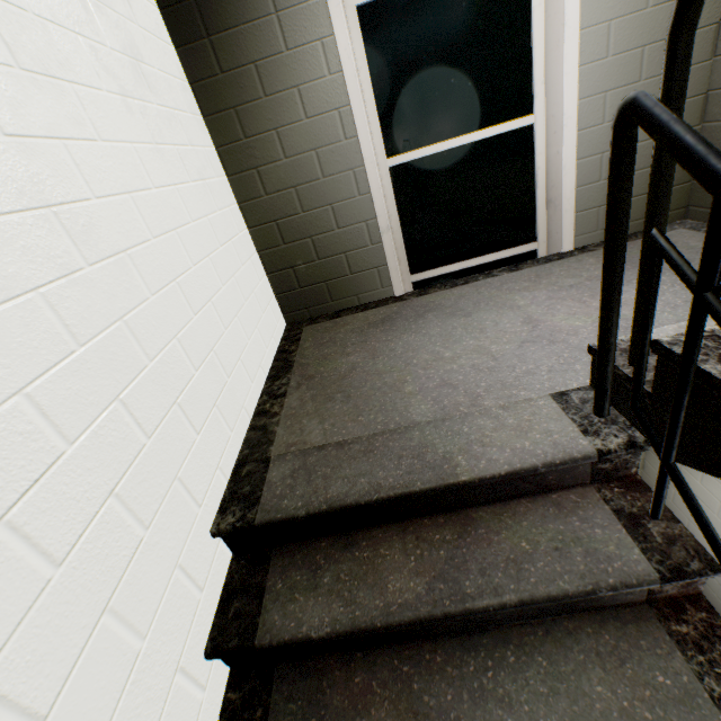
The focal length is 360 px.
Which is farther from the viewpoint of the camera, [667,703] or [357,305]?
[357,305]

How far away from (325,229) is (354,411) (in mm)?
1462

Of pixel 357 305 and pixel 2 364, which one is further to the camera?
pixel 357 305

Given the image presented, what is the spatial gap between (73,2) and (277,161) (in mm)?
1154

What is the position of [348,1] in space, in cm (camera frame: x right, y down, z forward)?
(-7, -206, 207)

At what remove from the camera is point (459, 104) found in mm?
2350

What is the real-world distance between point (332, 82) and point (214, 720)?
9.63ft

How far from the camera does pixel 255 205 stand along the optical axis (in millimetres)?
2443

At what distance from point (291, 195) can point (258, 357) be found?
1.13 m

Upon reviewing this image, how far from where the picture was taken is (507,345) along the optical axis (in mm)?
1801

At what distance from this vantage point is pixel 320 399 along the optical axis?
1830 mm

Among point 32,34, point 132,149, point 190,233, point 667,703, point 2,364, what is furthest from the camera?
point 190,233

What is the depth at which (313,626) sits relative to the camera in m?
1.10

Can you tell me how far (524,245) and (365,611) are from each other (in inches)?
106

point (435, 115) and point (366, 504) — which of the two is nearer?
point (366, 504)

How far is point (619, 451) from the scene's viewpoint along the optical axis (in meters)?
1.15

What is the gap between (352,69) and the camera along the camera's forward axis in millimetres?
2080

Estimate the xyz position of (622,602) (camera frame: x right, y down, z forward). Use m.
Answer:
(0.79, 0.72, 1.08)

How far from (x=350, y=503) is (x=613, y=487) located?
89 cm

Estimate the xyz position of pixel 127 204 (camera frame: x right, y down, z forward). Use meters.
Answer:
(-0.83, -0.56, 1.29)

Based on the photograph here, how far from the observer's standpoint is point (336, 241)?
8.45 feet

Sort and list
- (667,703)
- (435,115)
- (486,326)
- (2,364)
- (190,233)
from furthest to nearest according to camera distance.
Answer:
(435,115) → (486,326) → (190,233) → (667,703) → (2,364)

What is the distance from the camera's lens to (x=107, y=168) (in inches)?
48.4
